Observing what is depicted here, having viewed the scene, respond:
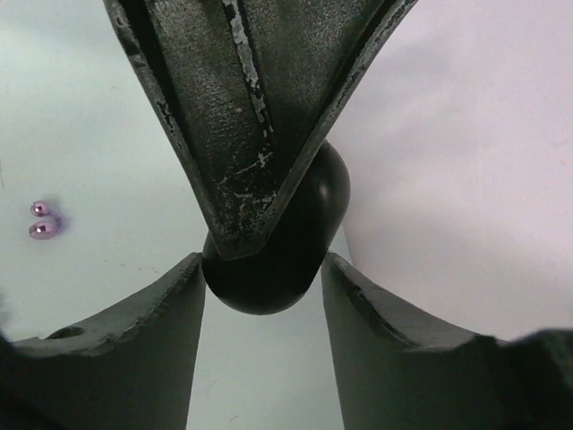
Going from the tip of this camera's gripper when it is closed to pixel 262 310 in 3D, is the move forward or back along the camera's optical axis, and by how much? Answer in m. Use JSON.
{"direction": "back", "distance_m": 0.018}

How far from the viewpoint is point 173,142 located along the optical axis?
0.094 m

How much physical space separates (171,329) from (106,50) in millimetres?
361

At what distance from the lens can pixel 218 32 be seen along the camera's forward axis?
0.081m

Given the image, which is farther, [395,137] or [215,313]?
[395,137]

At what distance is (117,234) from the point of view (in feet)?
1.072

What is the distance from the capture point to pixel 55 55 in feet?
1.075

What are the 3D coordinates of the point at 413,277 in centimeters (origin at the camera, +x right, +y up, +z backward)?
(15.7, -7.8, -49.0)

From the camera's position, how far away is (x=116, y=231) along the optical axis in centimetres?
32.7

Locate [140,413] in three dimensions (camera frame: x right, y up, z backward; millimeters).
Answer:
(-27, -36, -68)

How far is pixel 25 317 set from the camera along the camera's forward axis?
0.265 metres

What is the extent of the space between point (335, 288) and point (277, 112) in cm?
5.5

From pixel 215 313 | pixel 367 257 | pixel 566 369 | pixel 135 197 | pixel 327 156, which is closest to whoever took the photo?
pixel 566 369

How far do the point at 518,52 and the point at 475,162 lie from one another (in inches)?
4.50

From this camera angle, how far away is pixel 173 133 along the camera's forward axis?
92 mm

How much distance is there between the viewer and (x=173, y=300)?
3.69 inches

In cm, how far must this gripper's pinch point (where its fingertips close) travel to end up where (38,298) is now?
22.0

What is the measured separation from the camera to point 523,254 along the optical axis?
40.7cm

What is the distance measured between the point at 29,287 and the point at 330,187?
261 millimetres

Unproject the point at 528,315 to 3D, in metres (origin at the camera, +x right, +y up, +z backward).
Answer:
(0.249, -0.104, -0.408)

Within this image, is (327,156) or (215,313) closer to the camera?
(327,156)

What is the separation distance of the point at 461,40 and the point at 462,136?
0.105m

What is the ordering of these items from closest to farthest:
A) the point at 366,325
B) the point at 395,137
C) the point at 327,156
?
the point at 366,325 → the point at 327,156 → the point at 395,137

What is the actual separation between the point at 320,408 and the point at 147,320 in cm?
41.0

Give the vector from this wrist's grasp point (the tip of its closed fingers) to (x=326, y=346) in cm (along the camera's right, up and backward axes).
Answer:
(5.6, -14.0, -31.5)

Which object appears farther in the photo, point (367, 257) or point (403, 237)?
point (367, 257)

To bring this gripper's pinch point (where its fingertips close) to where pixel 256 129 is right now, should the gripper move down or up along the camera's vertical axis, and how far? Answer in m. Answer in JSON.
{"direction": "up", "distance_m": 0.039}
